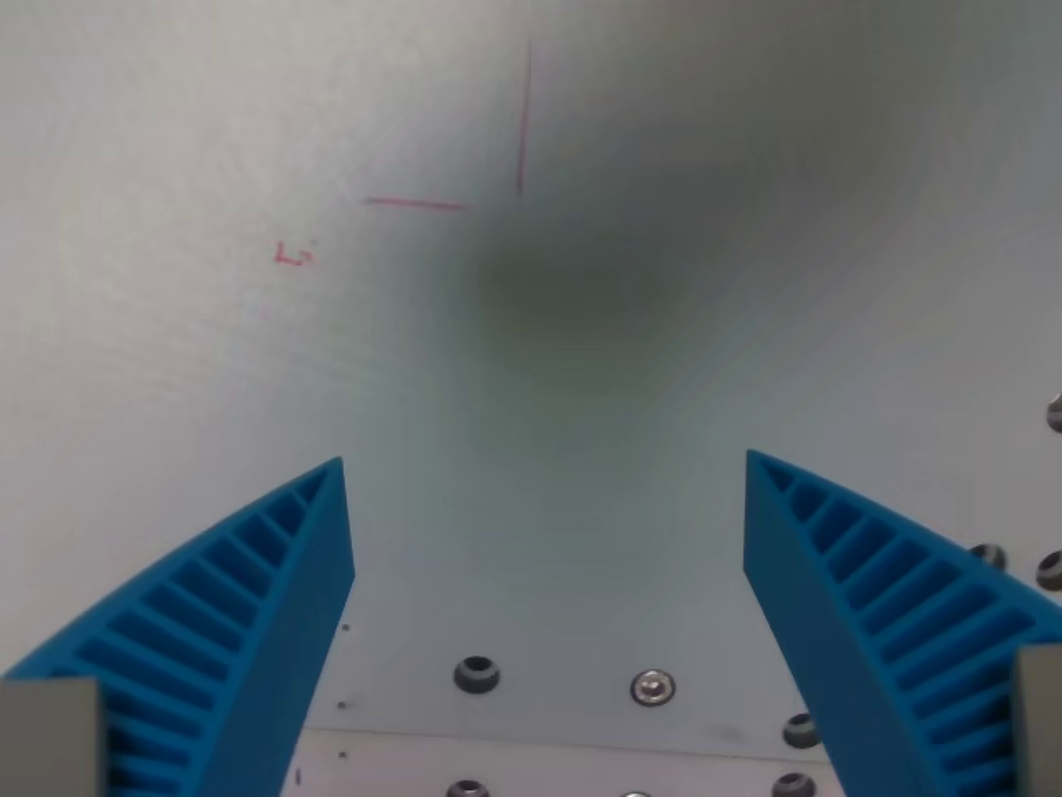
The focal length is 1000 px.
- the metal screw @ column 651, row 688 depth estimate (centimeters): 40.2
